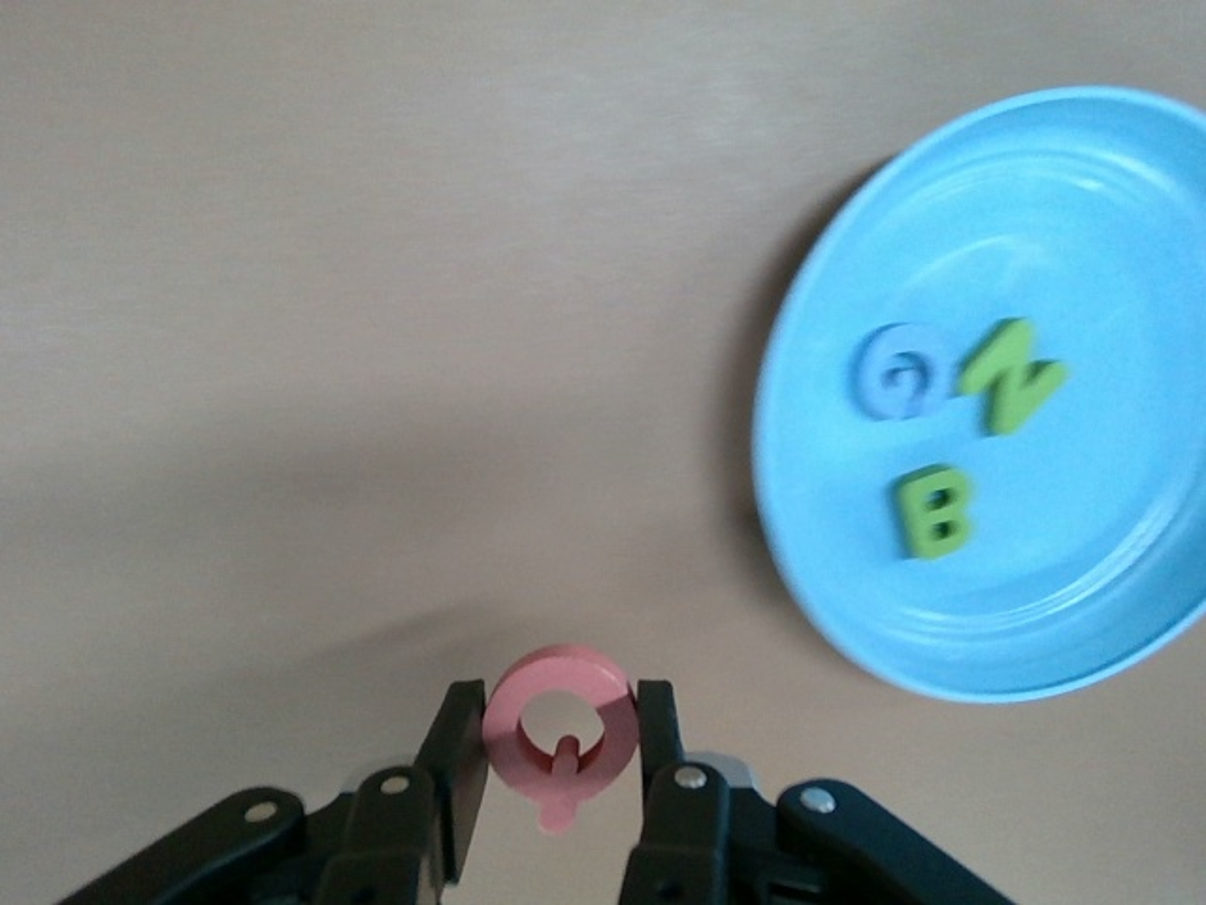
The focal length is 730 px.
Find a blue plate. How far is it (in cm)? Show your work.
Pixel: (982, 404)
Opposite edges: (979, 110), (979, 700)
Size in the image = 700 - 110 = 590 px
Real size ≈ 18.9 cm
Depth = focal length · real size / size in the image = 730 · 18.9 / 590 = 23.4 cm
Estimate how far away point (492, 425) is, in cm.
22.8
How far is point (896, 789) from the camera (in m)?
0.280
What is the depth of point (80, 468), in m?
0.211
